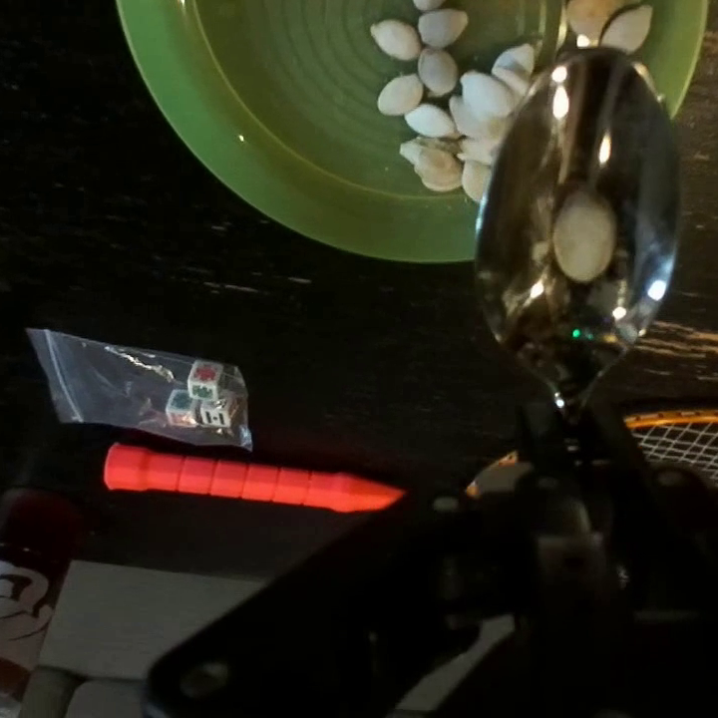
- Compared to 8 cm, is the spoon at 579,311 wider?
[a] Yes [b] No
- b
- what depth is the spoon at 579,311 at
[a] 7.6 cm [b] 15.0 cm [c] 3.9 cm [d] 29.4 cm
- b
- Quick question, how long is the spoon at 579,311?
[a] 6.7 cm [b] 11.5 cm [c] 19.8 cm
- a
